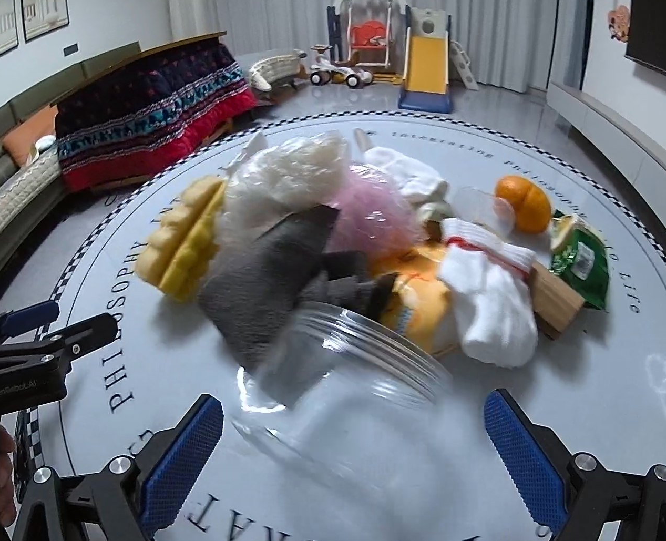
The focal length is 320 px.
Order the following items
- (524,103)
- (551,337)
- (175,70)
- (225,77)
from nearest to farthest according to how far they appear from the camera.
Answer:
(551,337), (175,70), (225,77), (524,103)

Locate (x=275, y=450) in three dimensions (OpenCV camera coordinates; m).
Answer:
(-0.035, 0.104, 0.166)

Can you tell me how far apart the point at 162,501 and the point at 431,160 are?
452 millimetres

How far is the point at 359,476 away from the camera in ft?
0.50

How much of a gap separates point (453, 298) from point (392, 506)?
0.12m

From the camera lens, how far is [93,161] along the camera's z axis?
4.254 feet

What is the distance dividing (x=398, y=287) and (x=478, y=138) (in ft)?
1.39

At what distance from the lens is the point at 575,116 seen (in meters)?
1.43

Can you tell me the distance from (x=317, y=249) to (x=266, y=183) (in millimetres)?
58

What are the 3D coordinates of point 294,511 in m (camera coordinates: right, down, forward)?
(-0.023, 0.129, 0.138)

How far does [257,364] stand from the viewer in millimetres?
186

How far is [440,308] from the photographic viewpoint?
17.7cm

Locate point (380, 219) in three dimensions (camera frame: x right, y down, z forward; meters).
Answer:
(0.032, -0.034, 0.214)

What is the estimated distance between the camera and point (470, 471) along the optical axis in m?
0.14

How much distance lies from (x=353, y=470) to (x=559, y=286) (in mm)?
175

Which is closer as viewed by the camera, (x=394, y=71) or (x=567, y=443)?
(x=567, y=443)

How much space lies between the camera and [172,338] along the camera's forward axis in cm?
23.1

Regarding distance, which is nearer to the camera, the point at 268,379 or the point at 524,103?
the point at 268,379

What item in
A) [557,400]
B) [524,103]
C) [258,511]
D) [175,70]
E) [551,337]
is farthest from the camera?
[524,103]

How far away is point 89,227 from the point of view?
1277mm

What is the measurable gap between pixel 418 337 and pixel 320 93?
2743 millimetres

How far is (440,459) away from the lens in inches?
6.02

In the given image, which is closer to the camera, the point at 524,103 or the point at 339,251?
the point at 339,251
